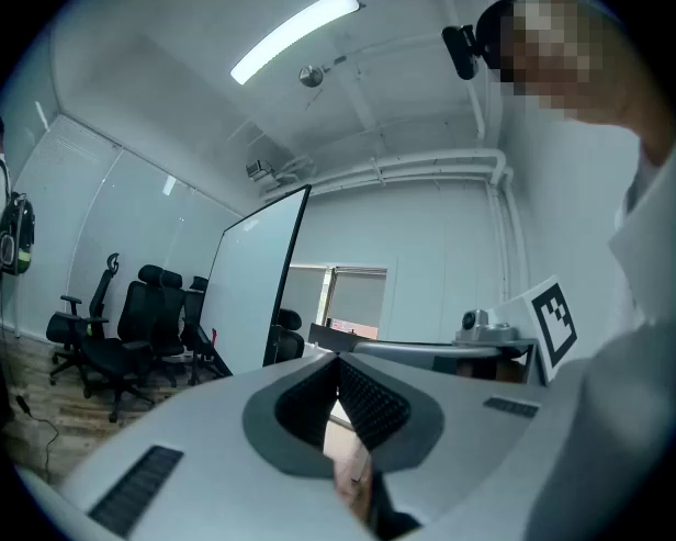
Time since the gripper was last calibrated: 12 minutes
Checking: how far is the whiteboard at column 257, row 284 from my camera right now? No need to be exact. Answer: 2 feet
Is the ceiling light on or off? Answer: The ceiling light is on.
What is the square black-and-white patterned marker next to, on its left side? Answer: It is next to a rounded grey-and-white device that looks like a camera.
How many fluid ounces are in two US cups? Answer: Two US cups contain 16 US fluid ounces.
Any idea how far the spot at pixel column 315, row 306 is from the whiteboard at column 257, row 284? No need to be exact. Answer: 5 feet
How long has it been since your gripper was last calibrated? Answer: It has been 12 minutes since my gripper was last calibrated.
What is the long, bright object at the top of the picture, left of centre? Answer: It is a ceiling light.
